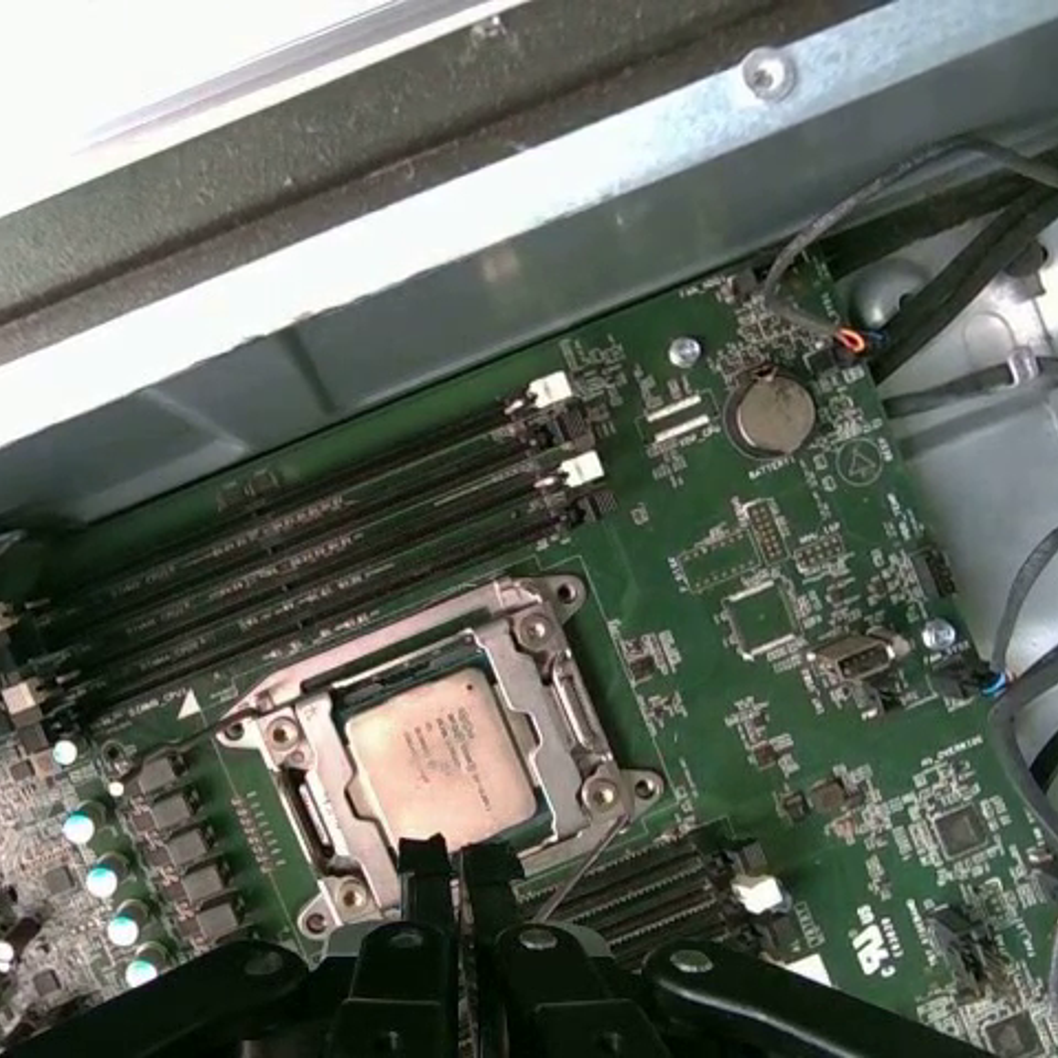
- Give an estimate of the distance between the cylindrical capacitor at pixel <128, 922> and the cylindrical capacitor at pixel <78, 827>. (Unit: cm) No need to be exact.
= 3
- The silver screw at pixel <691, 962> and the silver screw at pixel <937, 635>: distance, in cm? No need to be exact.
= 17
